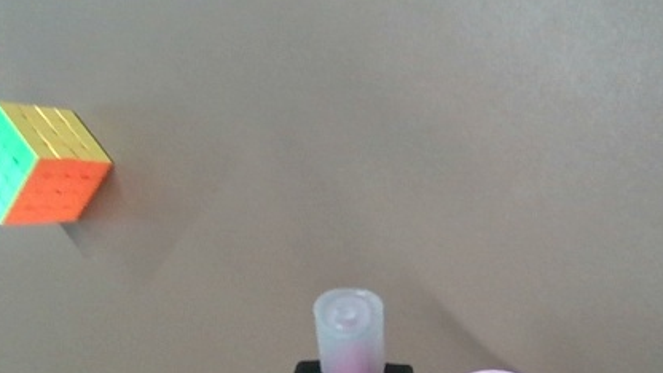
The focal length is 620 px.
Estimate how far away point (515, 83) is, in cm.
31.9
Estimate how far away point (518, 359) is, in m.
0.321
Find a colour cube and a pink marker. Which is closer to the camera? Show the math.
Colour cube: at (34, 163), depth ≈ 39.0 cm
Pink marker: at (349, 314), depth ≈ 13.9 cm
Comparison: 13.9 < 39.0
Answer: pink marker
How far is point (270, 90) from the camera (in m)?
0.383
